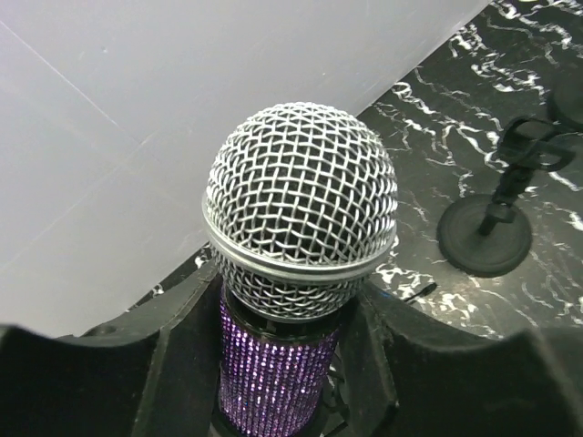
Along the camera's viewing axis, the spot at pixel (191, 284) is 11 centimeters out.
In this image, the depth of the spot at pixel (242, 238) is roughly 9 centimeters.
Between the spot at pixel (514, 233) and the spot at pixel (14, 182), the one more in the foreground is the spot at pixel (14, 182).
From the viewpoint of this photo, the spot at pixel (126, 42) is 34 centimeters away.
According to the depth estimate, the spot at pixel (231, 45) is 40 centimeters from the camera.
